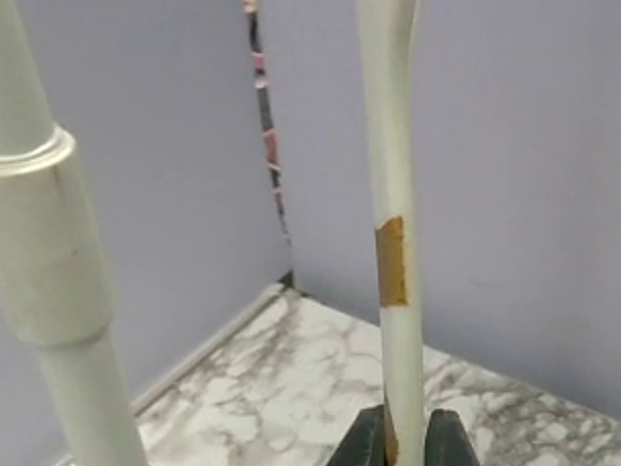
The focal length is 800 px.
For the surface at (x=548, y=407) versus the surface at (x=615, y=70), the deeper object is the surface at (x=548, y=407).
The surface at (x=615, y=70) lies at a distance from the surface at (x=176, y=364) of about 21.2 in.
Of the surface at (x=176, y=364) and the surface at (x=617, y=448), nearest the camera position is the surface at (x=617, y=448).
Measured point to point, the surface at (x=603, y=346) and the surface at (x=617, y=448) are 4.1 in apart.
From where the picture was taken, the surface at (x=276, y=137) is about 36.3 in away.
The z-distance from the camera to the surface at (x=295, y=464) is 29.4 in.
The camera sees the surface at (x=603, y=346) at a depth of 30.1 in.
